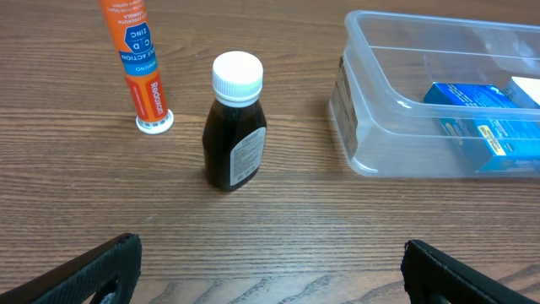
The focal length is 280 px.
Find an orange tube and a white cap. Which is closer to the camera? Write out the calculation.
Orange tube: at (154, 109), depth: about 24.1 cm
White cap: at (237, 68), depth: about 15.6 cm
Compare the depths: 15.6 < 24.1
Answer: white cap
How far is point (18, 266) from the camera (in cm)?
17.8
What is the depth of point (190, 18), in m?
0.396
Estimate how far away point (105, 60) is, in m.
0.315
